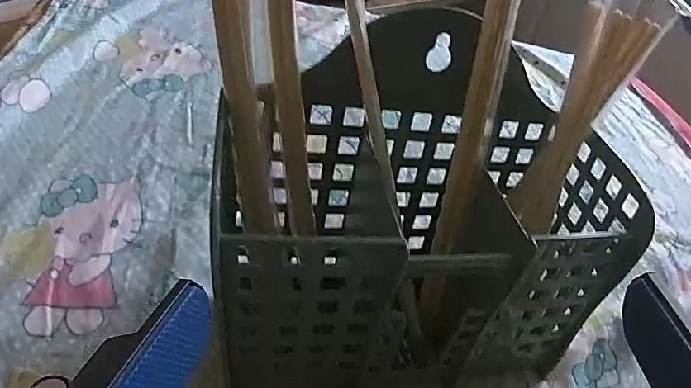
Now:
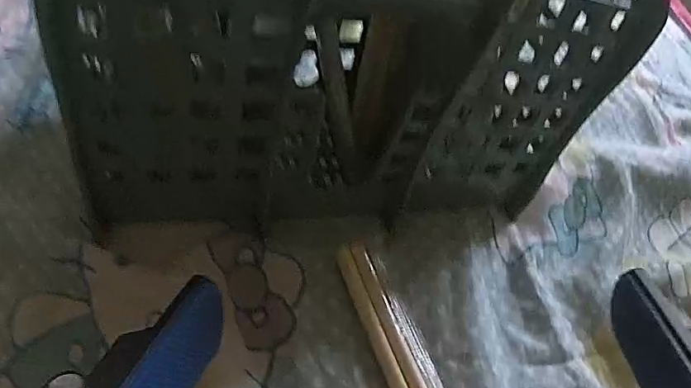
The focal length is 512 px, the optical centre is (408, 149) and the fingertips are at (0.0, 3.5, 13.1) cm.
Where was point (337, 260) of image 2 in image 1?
out of view
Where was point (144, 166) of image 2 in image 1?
[272, 361]
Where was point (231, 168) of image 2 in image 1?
[335, 363]
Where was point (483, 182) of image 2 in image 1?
[519, 354]
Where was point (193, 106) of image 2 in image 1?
[312, 329]
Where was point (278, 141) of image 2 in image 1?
[369, 348]
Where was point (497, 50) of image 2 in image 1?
[525, 279]
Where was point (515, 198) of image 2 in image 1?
[545, 363]
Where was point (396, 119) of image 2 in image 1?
[453, 324]
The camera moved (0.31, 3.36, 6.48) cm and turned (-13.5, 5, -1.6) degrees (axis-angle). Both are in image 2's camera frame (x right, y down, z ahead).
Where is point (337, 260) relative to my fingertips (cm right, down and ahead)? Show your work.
Same point in image 1: out of view, so can't triangulate
Depth: about 17.2 cm
Right of the camera = (x - centre x) * depth / focal length = (337 - 408) * 17.2 / 512 = -2.4 cm
Down from the camera = (y - centre y) * depth / focal length = (260 - 149) * 17.2 / 512 = 3.7 cm
From the fingertips = (right, down, depth) - fingertips = (-2.4, 3.7, 17.2) - (0.0, 3.5, 13.1) = (-2.4, 0.2, 4.1) cm
If I closed now, would that point be between the fingertips? no
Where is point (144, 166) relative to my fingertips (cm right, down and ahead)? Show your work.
Same point in image 1: (272, 361)
Lens distortion: too large to triangulate
Depth: about 13.4 cm
Right of the camera: about -7.7 cm
Down from the camera: about 0.5 cm
From the fingertips = (right, down, depth) - fingertips = (-7.7, 0.5, 13.4) - (0.0, 3.5, 13.1) = (-7.7, -3.0, 0.3) cm
If I closed now, would that point be between the fingertips? no
